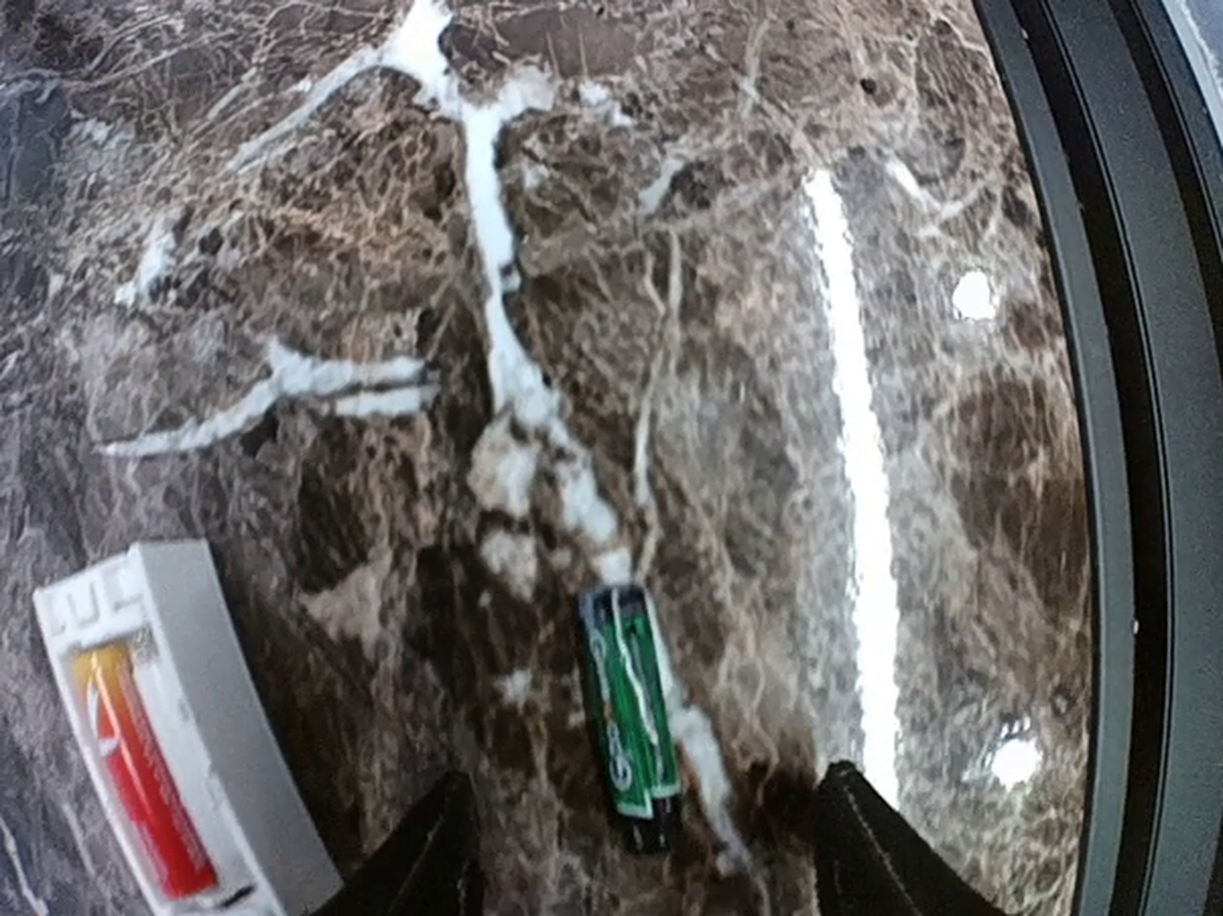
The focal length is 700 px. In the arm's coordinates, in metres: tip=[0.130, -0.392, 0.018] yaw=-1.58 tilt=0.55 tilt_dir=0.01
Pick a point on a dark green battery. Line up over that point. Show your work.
Dark green battery: pixel (624, 685)
Going straight down, the gripper lands at: (650, 795)
Error right in the image ≈ -0.003 m
Error up in the image ≈ 0.018 m
Image right, in the arm's axes = (cos(yaw), sin(yaw)) = (cos(-1.58), sin(-1.58)) = (-0.009, -1.000)
Image up, in the arm's axes = (-sin(yaw), cos(yaw)) = (1.000, -0.009)
Move = error right × image right + error up × image up = -0.003 × (-0.009, -1.000) + 0.018 × (1.000, -0.009) = (0.018, 0.003) m
Goal = tip + move = (0.130, -0.392) + (0.018, 0.003) = (0.148, -0.389) m
Length of the move = √(0.018² + 0.003²) = 0.018 m
Lined up already (within 0.02 m)? 0.018 < 0.02, so yes
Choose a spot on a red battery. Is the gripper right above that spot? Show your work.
Red battery: pixel (106, 669)
Going straight down, the gripper lands at: (650, 795)
Error right in the image ≈ -0.085 m
Error up in the image ≈ 0.017 m
Image right, in the arm's axes = (cos(yaw), sin(yaw)) = (cos(-1.58), sin(-1.58)) = (-0.009, -1.000)
Image up, in the arm's axes = (-sin(yaw), cos(yaw)) = (1.000, -0.009)
Move = error right × image right + error up × image up = -0.085 × (-0.009, -1.000) + 0.017 × (1.000, -0.009) = (0.018, 0.085) m
Goal = tip + move = (0.130, -0.392) + (0.018, 0.085) = (0.148, -0.307) m
Length of the move = √(0.018² + 0.085²) = 0.087 m
Lined up (within 0.02 m)? 0.087 ≥ 0.02, so no
